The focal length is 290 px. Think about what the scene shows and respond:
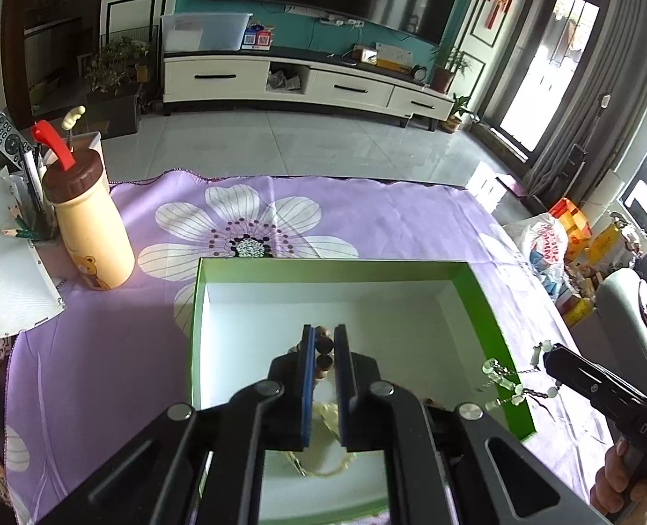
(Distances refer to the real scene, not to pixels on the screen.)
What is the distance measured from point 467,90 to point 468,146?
54.3 centimetres

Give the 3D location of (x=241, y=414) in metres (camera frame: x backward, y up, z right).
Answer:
(-0.067, -0.041, -0.022)

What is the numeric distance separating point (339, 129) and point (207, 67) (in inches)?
34.72

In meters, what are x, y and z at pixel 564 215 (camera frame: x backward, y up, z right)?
(-1.078, 0.239, 1.238)

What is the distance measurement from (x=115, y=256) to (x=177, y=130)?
4.561 feet

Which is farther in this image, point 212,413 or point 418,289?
point 418,289

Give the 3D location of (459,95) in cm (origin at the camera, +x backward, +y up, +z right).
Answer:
(-204.2, 148.5, 121.0)

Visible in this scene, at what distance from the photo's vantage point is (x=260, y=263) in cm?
23.5

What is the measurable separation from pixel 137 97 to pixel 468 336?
1.632 meters

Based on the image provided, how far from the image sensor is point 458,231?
459 mm

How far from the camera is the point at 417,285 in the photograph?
30.8cm

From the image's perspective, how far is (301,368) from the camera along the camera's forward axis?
0.296 feet

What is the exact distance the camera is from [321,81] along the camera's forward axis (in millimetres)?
1484

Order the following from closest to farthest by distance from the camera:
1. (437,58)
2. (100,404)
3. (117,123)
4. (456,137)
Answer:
(100,404), (117,123), (437,58), (456,137)

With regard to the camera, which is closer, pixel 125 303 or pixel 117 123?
pixel 125 303

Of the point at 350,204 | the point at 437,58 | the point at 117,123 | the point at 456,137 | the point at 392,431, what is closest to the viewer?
the point at 392,431

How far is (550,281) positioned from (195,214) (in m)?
1.173

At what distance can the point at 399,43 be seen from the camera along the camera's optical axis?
160.6 cm

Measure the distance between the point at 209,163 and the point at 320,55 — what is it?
3.390ft

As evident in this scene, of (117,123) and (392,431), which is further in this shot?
(117,123)

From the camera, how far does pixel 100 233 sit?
0.204 meters

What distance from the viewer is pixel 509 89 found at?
2026mm

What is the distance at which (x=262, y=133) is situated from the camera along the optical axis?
1.411m
